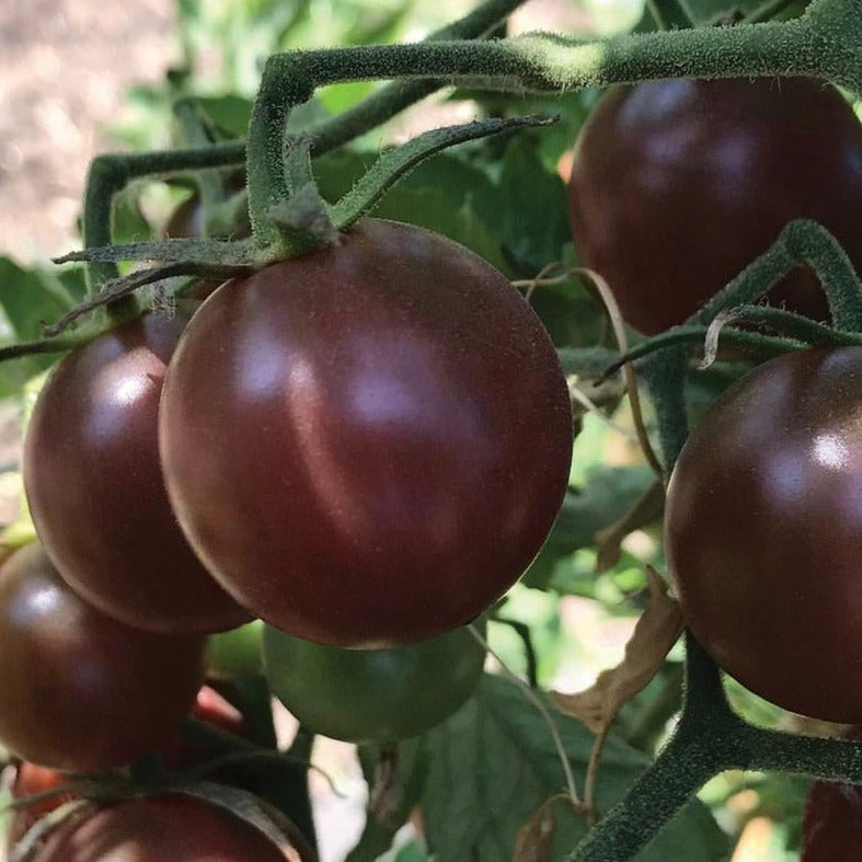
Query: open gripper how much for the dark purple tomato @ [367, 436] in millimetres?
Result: 35 mm.
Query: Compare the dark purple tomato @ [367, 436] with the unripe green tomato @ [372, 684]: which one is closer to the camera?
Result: The dark purple tomato.
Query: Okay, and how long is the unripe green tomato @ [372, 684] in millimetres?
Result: 24 mm.
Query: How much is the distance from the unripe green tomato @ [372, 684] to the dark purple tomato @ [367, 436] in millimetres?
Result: 62 mm.
